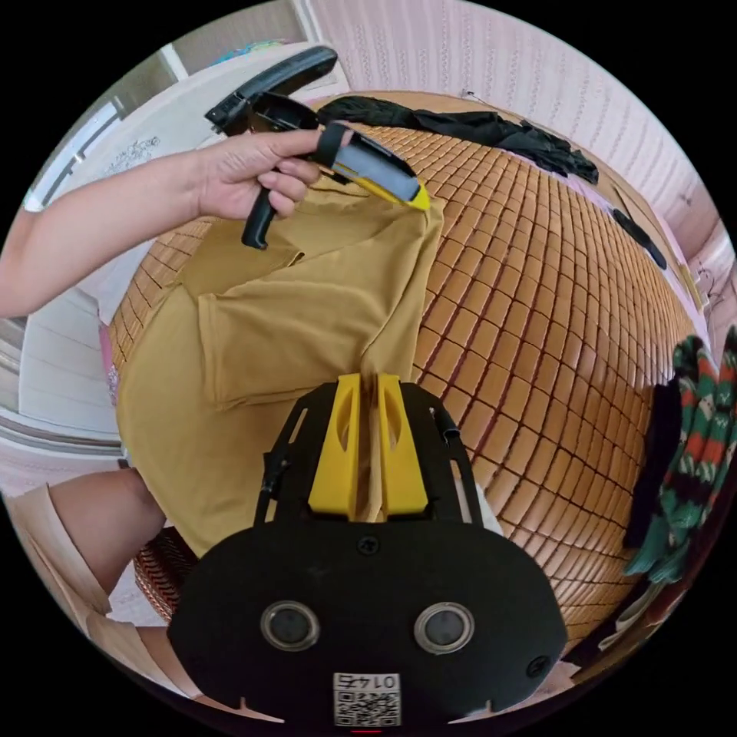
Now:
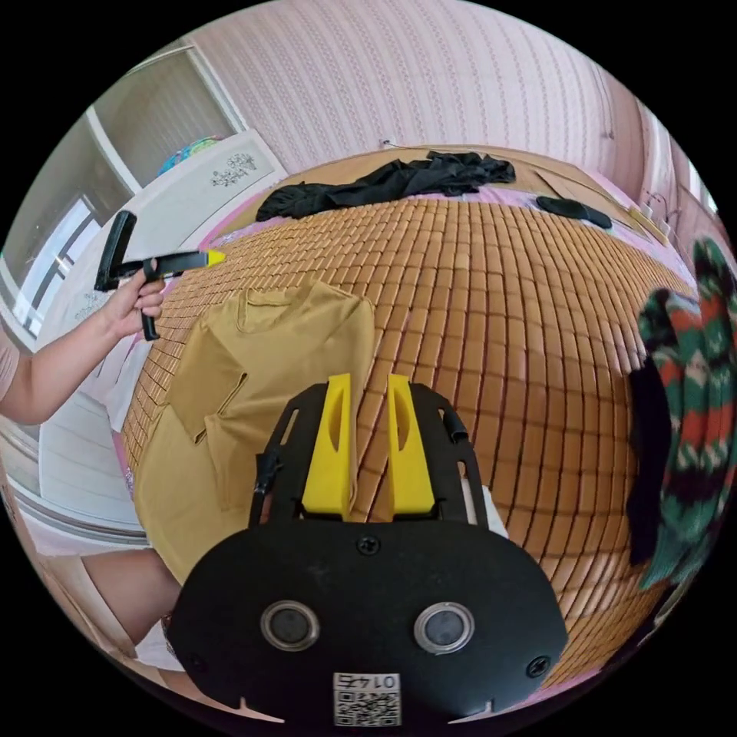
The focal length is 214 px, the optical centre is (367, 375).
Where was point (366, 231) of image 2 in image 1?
[458, 159]
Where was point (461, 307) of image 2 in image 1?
[554, 266]
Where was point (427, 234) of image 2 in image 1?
[522, 189]
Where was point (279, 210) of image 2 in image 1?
[347, 115]
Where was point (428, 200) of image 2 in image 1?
[521, 161]
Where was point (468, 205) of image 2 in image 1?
[558, 183]
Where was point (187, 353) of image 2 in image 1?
[213, 232]
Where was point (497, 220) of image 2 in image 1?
[582, 209]
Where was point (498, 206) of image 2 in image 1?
[583, 198]
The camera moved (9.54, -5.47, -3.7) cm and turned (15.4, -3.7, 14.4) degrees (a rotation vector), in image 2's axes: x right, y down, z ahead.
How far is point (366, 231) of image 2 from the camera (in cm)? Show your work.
Match in image 1: (458, 159)
Lens distortion: too large to triangulate
Estimated depth ~ 38.7 cm
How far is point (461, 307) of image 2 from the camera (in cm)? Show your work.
Match in image 1: (554, 266)
Lens distortion: too large to triangulate
Estimated depth ~ 24.7 cm
